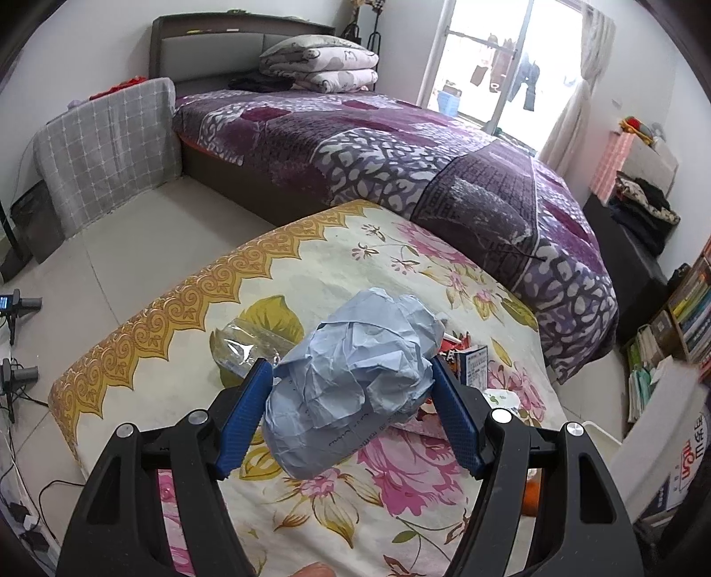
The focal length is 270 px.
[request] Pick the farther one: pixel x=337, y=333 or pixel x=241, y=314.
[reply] The farther one is pixel x=241, y=314.
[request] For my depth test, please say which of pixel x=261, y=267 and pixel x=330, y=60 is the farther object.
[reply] Looks like pixel x=330, y=60.
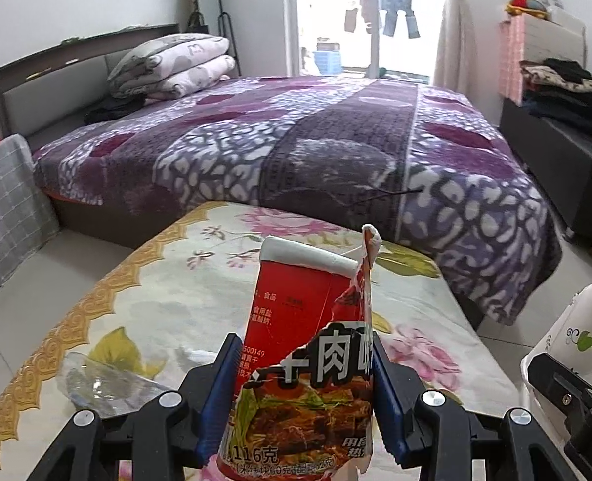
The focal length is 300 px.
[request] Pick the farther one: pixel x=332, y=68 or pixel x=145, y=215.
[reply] The farther one is pixel x=332, y=68.
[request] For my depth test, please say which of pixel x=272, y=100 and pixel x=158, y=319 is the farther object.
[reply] Looks like pixel x=272, y=100.
